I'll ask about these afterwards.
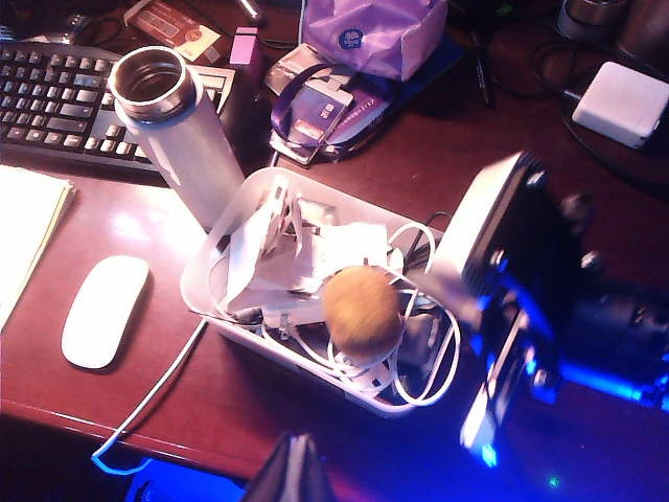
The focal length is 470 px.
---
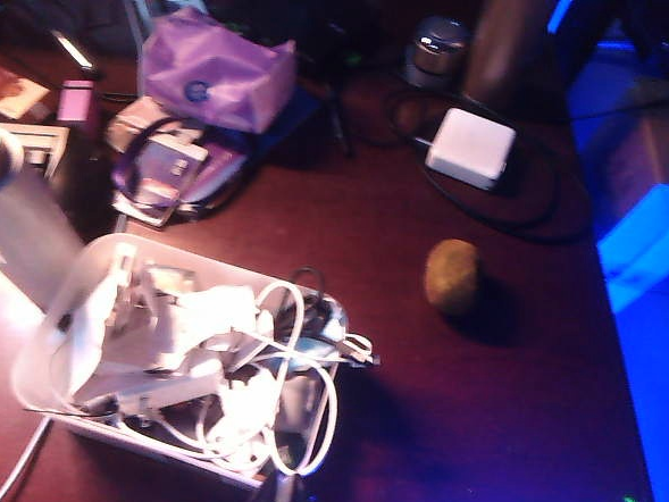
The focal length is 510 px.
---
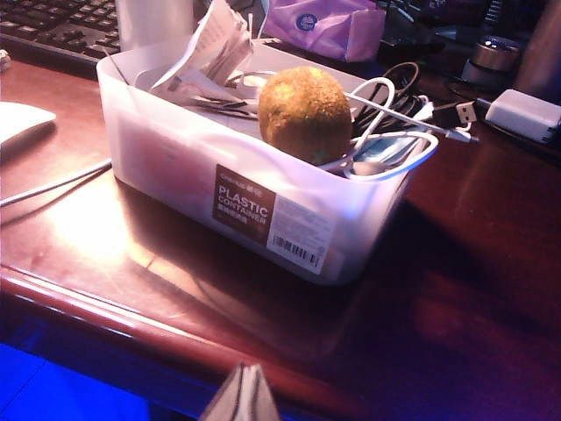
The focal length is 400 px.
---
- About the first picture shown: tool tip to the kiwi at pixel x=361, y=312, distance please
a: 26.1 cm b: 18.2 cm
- a
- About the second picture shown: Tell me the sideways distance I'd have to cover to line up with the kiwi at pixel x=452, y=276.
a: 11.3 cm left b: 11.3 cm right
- b
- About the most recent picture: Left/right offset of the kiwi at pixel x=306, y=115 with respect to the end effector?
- 1.8 cm right
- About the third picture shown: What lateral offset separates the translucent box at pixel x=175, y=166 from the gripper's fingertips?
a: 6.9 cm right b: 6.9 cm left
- b
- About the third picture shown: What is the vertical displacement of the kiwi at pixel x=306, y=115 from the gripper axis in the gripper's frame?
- 1.5 cm up
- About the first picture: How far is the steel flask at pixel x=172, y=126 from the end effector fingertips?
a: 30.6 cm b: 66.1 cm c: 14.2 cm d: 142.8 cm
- a
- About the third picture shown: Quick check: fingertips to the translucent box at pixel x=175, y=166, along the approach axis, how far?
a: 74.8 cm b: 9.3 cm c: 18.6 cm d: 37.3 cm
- c
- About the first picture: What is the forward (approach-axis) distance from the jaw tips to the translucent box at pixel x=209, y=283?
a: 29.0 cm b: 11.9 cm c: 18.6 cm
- a
